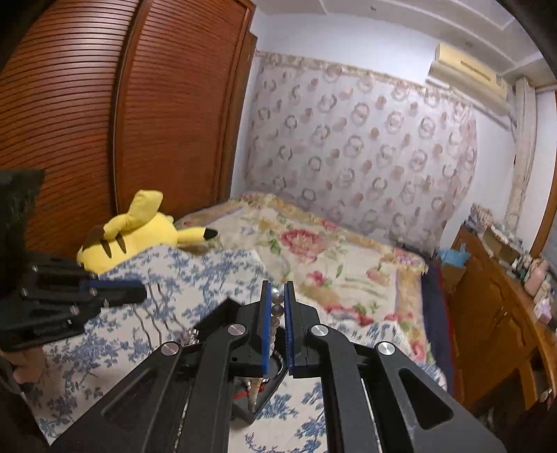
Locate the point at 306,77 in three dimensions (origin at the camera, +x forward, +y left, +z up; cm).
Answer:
(166.4, -28.2, 152.5)

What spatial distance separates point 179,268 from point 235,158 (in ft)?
6.948

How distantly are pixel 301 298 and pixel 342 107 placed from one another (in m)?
1.761

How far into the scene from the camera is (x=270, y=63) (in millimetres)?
1716

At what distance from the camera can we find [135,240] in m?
0.593

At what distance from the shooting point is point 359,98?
1.568 m

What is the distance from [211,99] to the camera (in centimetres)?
98.6

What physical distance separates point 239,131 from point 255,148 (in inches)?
10.39

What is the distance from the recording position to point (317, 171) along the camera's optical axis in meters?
2.005

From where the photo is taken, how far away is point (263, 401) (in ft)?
0.708

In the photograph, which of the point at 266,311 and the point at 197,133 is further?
the point at 197,133

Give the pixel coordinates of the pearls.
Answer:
(277, 307)

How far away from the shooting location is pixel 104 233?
0.490 m

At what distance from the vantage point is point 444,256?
53.05 inches

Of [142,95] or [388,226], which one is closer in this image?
[142,95]

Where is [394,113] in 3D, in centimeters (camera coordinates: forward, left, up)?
(148.6, -104.9, 108.5)

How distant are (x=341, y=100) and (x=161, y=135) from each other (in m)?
1.604

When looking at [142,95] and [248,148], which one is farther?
[248,148]
